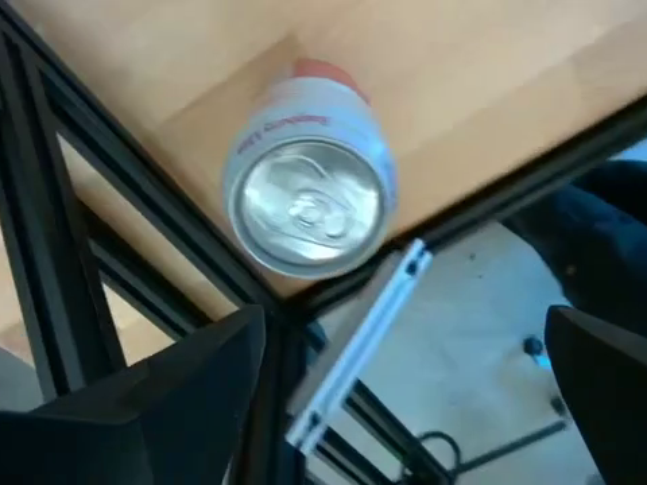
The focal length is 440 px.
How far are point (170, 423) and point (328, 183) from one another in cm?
10.2

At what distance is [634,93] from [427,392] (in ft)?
4.340

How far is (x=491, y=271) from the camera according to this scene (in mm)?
1135

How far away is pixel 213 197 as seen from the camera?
0.955ft

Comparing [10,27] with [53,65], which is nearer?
[10,27]

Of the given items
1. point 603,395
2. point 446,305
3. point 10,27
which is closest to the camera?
point 603,395

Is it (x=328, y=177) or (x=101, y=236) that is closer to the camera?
(x=328, y=177)

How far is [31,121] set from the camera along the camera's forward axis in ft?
0.661

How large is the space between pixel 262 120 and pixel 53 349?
0.115m

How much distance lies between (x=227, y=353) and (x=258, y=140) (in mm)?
87

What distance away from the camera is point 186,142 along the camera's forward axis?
0.270 m

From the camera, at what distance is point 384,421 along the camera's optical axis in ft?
1.316

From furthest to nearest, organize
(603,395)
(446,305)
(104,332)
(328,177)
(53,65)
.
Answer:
(446,305), (53,65), (104,332), (328,177), (603,395)

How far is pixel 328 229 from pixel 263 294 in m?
0.163

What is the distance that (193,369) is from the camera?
76 millimetres

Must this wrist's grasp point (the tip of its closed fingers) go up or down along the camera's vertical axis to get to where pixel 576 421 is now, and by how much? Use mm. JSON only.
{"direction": "down", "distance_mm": 17}

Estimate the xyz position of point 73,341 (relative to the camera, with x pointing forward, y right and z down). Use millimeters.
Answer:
(166, -91, 36)

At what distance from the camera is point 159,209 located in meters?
0.277

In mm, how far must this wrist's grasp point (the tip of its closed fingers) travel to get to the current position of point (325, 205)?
65

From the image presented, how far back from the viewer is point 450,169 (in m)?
0.284

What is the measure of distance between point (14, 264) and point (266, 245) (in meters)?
0.099

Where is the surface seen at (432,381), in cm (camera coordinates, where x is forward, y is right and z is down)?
(139.7, 35.6, 45.7)

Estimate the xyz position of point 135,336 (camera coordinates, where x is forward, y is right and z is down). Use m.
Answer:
(0.338, -0.140, 0.070)

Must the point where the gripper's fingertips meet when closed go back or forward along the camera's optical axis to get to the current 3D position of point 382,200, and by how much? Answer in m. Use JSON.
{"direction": "forward", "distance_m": 0.054}

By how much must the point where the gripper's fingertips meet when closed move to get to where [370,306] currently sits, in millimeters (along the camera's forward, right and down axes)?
(155, 9, 19)

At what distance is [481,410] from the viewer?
148.1 centimetres

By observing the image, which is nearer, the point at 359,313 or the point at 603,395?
the point at 603,395
